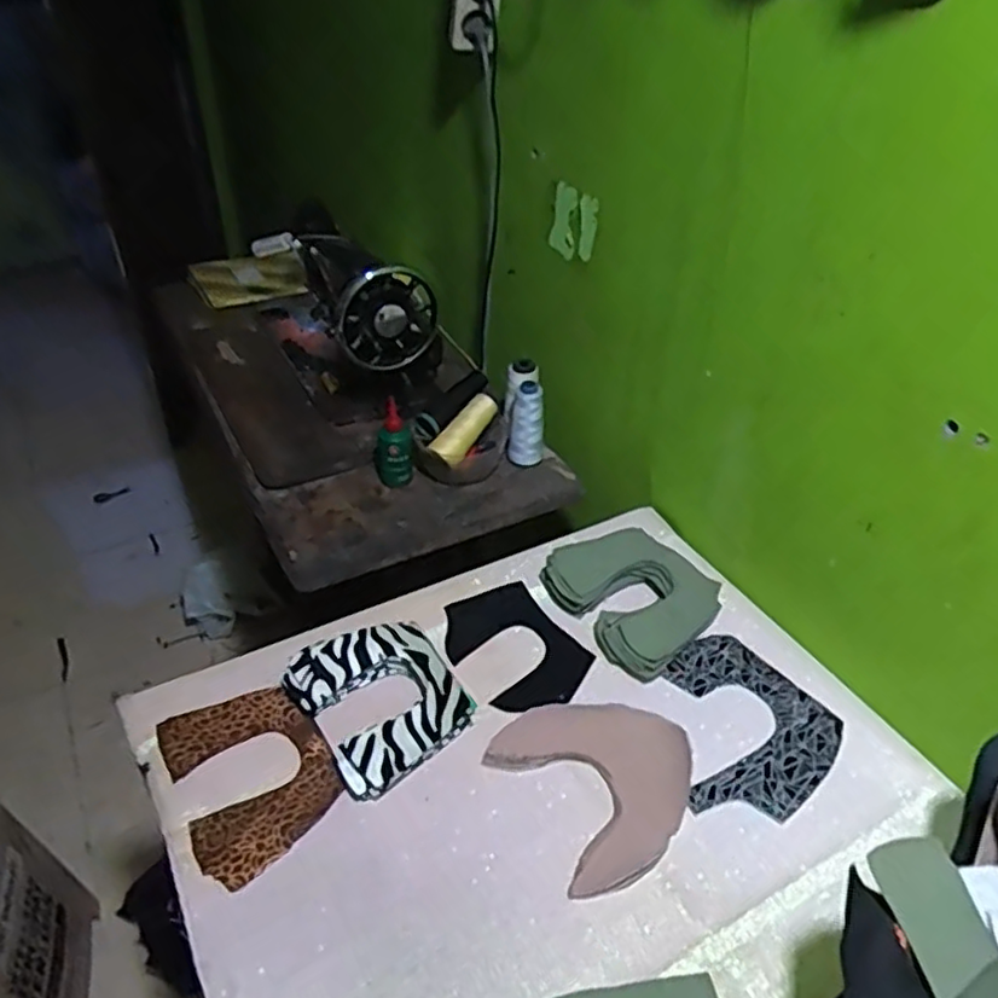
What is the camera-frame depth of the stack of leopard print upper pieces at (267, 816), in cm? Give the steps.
Edges: (191, 711), (248, 884)
True size across the line of sight ≈ 15.6 cm
Size in the image = √((248 - 191)² + (884 - 711)²) = 182 px
Focal length ≈ 780 px
Distance = focal length · true size / size in the image = 780 · 15.6 / 182 = 66.9 cm
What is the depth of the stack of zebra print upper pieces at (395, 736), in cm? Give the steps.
Edges: (306, 647), (400, 781)
True size across the line of sight ≈ 15.1 cm
Size in the image = √((400 - 306)² + (781 - 647)²) = 164 px
Distance = focal length · true size / size in the image = 780 · 15.1 / 164 = 71.8 cm
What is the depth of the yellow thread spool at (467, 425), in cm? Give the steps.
Edges: (495, 401), (439, 459)
True size across the line of sight ≈ 10.2 cm
Size in the image = √((495 - 439)² + (459 - 401)²) = 81 px
Distance = focal length · true size / size in the image = 780 · 10.2 / 81 = 98.2 cm
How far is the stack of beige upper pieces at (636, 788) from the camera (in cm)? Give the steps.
Edges: (482, 763), (692, 763)
True size across the line of sight ≈ 18.1 cm
Size in the image = 692 - 482 = 210 px
Distance = focal length · true size / size in the image = 780 · 18.1 / 210 = 67.2 cm
